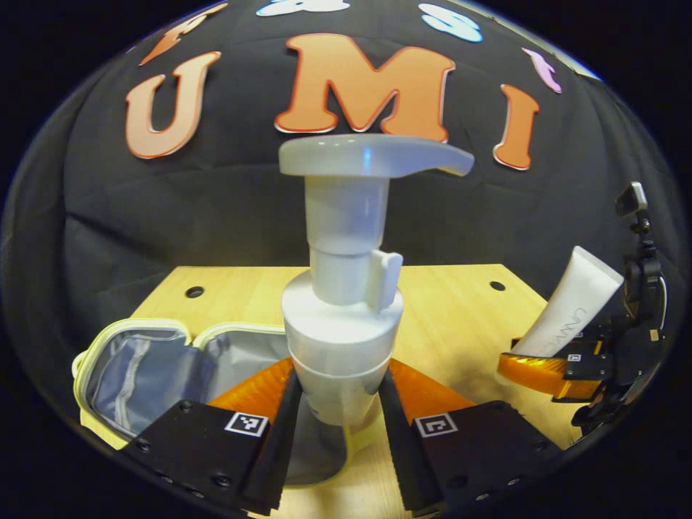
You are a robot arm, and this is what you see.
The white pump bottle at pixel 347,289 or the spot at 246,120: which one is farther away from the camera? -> spot at 246,120
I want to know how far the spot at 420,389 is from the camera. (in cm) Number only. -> 9.7
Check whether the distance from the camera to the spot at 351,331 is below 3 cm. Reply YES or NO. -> NO
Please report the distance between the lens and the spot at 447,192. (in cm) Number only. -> 53.2
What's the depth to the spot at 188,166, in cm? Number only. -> 40.4
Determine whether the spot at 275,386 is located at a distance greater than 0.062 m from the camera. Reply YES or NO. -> YES
